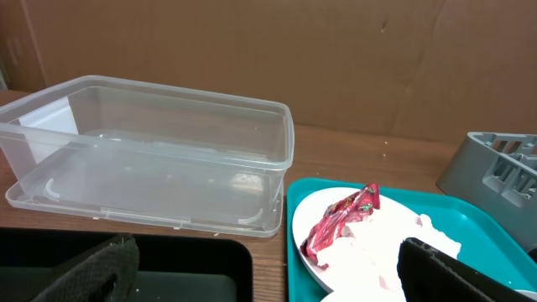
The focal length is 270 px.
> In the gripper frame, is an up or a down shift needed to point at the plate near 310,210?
In the end effector's frame, pointing straight at the plate near 310,210 requires the gripper to move down.
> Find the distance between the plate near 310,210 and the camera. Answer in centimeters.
From the viewpoint of this photo, the plate near 310,210 is 34.8 cm away.
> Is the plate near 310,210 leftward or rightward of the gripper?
From the hand's current position, the plate near 310,210 is to the right.
